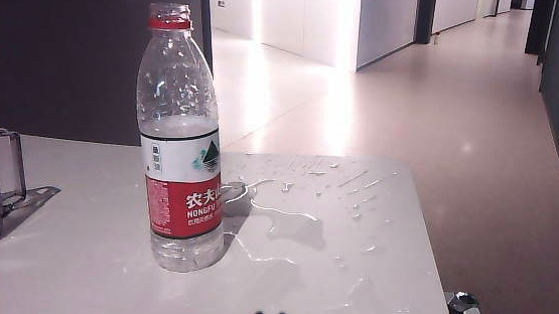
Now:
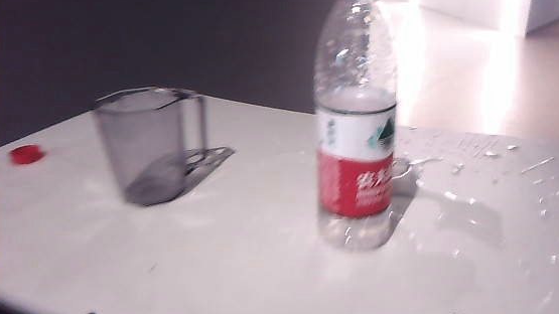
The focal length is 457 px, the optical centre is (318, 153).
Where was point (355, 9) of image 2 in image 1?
[169, 45]
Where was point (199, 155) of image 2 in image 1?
[18, 196]
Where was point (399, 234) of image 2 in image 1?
[233, 249]
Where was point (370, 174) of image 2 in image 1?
[198, 195]
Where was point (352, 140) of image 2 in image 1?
[177, 164]
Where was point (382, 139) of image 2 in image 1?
[207, 161]
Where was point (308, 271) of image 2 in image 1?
[143, 296]
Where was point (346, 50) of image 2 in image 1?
[165, 82]
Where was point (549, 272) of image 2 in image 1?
[359, 263]
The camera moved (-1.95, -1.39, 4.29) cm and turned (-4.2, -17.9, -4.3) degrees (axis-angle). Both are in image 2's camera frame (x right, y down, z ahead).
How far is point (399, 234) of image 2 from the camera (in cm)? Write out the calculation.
Same point in image 1: (233, 249)
Lens distortion: small
Without the rotation = (233, 249) rotated by (4.2, 17.9, 4.3) degrees = (372, 212)
Disparity in x = 372 - 399 = -27 px
Pixels from centre = 372 - 318 = 54 px
Depth = (focal length · move right - pixels from centre · move ahead) / disparity = (457 · (-1.95) - 54 · 4.29) / (-27) = (-891.15 - 231.66) / (-27) = -1122.81 / (-27) = 41.6 cm
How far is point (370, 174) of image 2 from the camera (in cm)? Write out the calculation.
Same point in image 1: (198, 195)
Lens distortion: small
Without the rotation = (198, 195) rotated by (4.2, 17.9, 4.3) degrees = (342, 157)
Disparity in x = 342 - 370 = -28 px
Pixels from centre = 342 - 318 = 24 px
Depth = (focal length · move right - pixels from centre · move ahead) / disparity = (457 · (-1.95) - 24 · 4.29) / (-28) = (-891.15 - 102.96) / (-28) = -994.11 / (-28) = 35.5 cm
